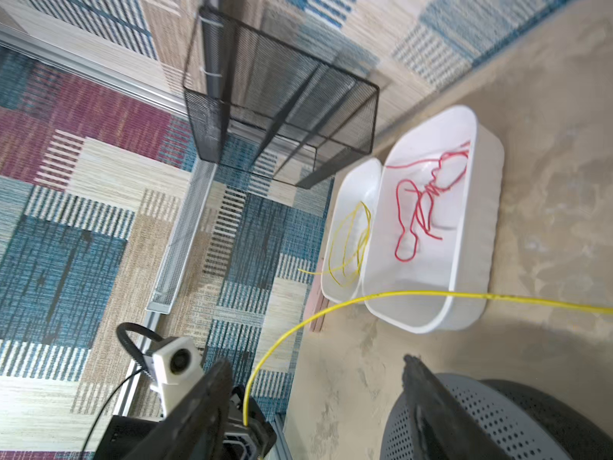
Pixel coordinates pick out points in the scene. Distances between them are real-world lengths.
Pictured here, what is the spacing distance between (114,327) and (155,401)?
0.683ft

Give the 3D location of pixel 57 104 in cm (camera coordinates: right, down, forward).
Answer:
(-61.4, -29.0, 66.2)

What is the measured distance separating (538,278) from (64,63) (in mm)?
1003

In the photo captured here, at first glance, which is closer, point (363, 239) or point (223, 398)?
point (223, 398)

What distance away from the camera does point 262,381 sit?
77.4 cm

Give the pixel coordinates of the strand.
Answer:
(391, 294)

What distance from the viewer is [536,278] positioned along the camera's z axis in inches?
9.02

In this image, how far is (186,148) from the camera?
2.463 feet

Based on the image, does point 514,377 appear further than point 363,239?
No

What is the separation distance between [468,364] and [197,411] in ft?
0.972

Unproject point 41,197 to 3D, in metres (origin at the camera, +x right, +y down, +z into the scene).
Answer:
(-0.627, -0.074, 0.641)

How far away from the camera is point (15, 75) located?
64.0 centimetres

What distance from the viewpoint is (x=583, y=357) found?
18.8cm

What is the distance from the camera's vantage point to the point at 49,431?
62.0 cm

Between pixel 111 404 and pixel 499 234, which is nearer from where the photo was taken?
pixel 499 234

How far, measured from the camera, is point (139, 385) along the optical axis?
2.221 ft

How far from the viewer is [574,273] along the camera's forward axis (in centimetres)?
20.4

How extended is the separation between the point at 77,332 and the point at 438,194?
2.746ft
